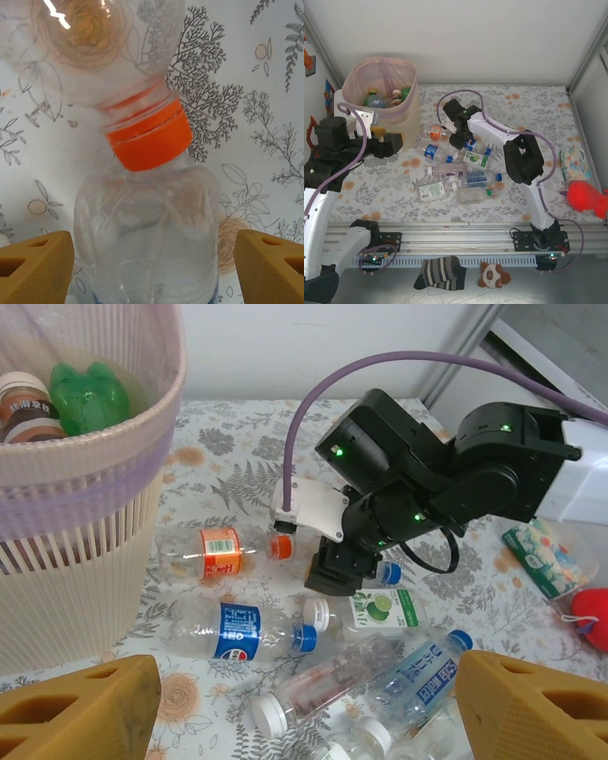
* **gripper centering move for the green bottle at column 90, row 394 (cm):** left: 18 / up: 4
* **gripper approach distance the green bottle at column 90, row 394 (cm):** 25
